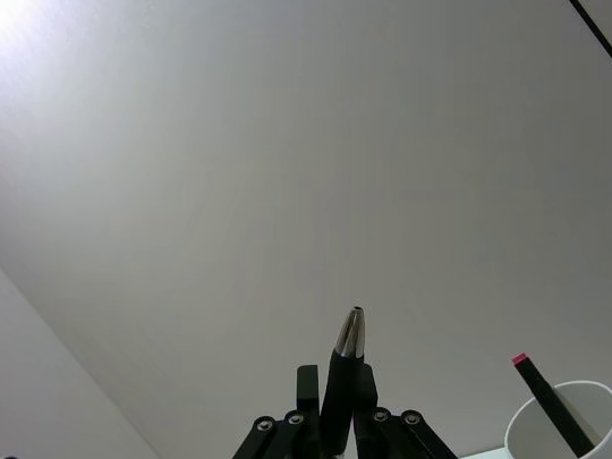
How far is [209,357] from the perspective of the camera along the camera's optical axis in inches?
27.13

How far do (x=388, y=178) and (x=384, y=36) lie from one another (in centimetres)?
13.2

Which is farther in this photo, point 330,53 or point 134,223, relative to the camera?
point 134,223

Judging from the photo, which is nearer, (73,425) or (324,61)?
(324,61)

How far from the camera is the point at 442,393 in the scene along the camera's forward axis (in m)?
0.517

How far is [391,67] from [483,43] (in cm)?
8.0

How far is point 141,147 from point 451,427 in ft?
1.715

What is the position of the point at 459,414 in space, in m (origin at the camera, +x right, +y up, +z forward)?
(0.183, -0.220, 0.516)

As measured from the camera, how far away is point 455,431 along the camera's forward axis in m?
0.529

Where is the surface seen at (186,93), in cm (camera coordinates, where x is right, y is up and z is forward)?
(-13.6, 15.5, 51.8)

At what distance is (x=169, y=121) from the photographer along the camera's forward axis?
1.784ft

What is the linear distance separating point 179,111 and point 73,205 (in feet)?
0.918

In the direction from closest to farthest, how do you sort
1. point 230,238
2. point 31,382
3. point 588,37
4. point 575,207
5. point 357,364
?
point 357,364 < point 588,37 < point 575,207 < point 230,238 < point 31,382

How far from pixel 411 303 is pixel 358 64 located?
25.7 centimetres

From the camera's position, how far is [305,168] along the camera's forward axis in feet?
1.603

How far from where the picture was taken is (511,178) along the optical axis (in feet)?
1.297

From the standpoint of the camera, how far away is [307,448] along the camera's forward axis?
0.457ft

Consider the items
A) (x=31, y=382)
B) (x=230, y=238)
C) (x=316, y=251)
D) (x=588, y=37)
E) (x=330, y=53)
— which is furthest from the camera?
(x=31, y=382)

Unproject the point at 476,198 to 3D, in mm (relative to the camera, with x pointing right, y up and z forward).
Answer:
(162, 29, 417)

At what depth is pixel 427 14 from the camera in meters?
0.378

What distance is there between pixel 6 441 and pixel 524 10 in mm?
894

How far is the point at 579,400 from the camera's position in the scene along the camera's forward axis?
1.098 feet
